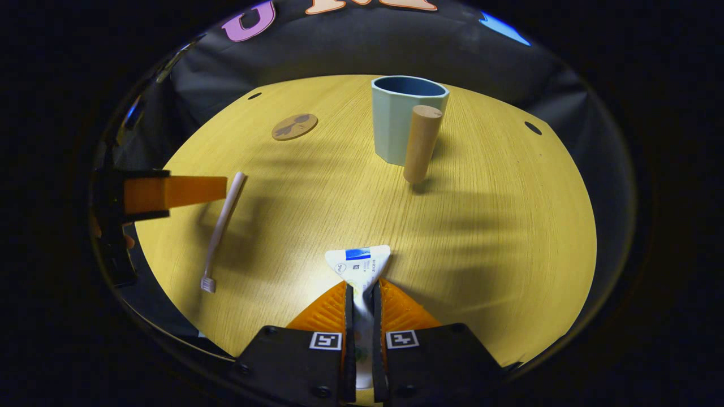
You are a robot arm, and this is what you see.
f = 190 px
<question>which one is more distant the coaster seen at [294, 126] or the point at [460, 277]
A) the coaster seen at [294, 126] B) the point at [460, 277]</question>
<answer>A</answer>
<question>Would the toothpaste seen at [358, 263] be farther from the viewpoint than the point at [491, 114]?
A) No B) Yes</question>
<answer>A</answer>
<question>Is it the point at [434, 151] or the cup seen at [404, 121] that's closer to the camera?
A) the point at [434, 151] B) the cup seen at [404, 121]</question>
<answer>B</answer>
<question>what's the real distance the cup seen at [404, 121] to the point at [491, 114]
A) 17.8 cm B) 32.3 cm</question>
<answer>B</answer>
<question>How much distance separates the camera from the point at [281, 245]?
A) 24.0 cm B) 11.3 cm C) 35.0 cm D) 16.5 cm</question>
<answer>D</answer>
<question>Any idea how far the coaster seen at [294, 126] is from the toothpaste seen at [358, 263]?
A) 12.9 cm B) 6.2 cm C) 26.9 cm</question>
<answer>C</answer>
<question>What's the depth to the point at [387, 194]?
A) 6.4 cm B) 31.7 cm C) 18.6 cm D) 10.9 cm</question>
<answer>C</answer>
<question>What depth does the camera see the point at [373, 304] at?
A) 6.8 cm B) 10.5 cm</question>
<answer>B</answer>
